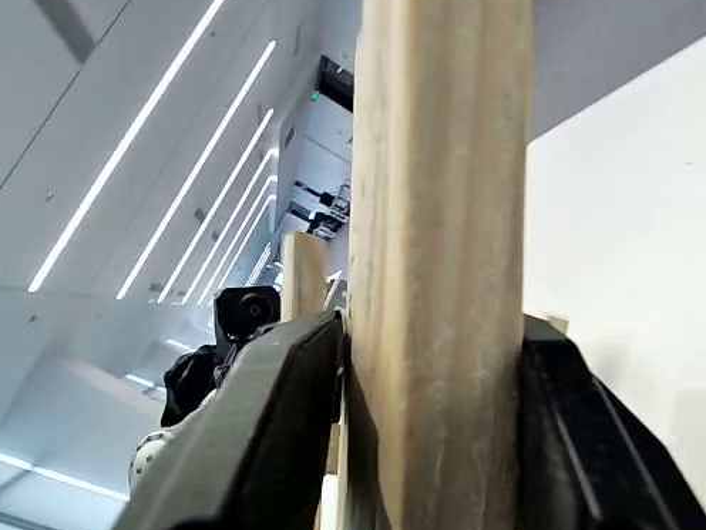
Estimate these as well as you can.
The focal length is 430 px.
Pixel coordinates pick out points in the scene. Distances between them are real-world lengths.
**Checking: how far is the spot at (483,513) from the spot at (508,2)? Roughly is fine.**
~9 centimeters

**Checking: how far is the spot at (488,443) from the spot at (420,356)? Roughly is fine.**
~2 centimeters

**Checking: how far is the spot at (651,76) from the spot at (612,220)? Roughly is fine.**
~15 centimeters

**If I'm looking through this camera, how far away is the spot at (612,220)? Roughly is fine.**
Close to 32 centimeters.

**What's the depth of the spot at (420,356) in this frame? Roughly is fine.**
I'd say 7 centimeters.

**Need the closer of the spot at (508,2) and the spot at (651,76) to the camera.**
The spot at (508,2) is nearer the lens.

